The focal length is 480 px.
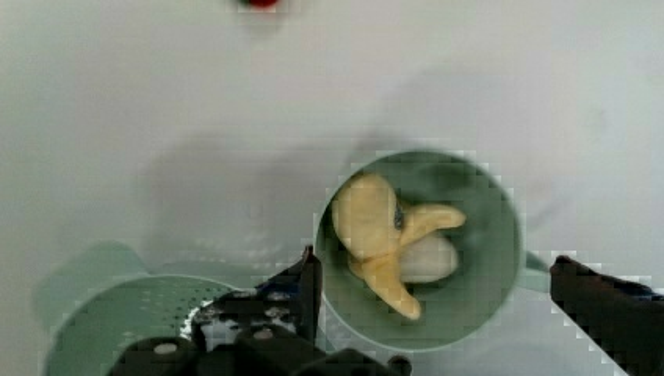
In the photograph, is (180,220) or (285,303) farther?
(180,220)

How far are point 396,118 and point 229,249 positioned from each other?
0.152m

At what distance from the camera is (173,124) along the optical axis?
0.348 meters

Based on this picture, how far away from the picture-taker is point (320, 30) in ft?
1.165

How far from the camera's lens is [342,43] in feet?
1.166

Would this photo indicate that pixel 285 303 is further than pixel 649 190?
No

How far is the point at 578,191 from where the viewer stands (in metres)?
0.347

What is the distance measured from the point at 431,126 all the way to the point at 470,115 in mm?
30

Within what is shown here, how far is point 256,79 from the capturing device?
35.3 cm

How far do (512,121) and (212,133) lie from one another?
0.218 m

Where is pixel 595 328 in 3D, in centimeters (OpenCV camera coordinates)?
(7.6, 4.3, 14.2)

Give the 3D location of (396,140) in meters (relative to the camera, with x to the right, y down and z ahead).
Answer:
(0.042, -0.031, 0.350)

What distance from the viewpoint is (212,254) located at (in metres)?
0.337

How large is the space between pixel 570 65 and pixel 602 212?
110 millimetres

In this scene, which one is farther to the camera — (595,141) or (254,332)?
(595,141)

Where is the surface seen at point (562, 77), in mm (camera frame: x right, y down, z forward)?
(164, -77, 355)

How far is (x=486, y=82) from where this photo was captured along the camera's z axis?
35.5cm

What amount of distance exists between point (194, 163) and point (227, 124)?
37 mm

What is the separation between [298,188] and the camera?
34.4 cm

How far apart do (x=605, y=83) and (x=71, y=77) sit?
0.390 m

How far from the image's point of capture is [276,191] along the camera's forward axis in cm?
34.3
